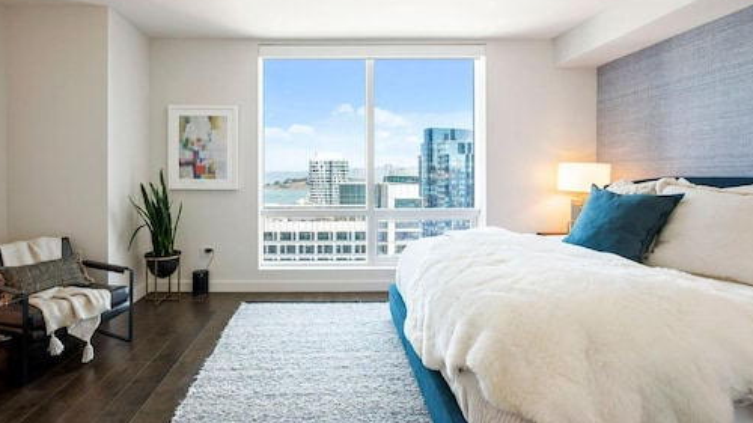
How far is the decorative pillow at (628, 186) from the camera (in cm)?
288.5
